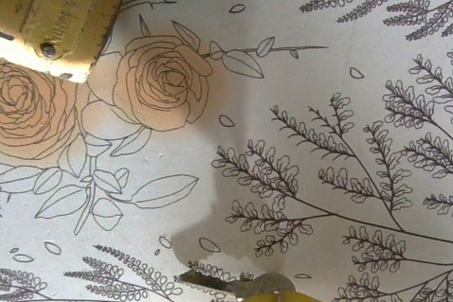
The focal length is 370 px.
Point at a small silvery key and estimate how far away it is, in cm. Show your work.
Location: (244, 282)
Opposite edges: (185, 282), (293, 287)
Size in the image = √((293 - 185)² + (287 - 282)²) = 108 px
Actual size ≈ 3.3 cm
Depth = focal length · actual size / size in the image = 370 · 3.3 / 108 = 11.3 cm
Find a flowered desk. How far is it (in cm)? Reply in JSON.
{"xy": [423, 134], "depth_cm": 10.3}
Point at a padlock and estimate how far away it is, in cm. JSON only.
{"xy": [48, 4], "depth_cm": 8.1}
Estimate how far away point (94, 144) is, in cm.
10.6
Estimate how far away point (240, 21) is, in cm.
9.9
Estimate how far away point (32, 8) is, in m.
0.079
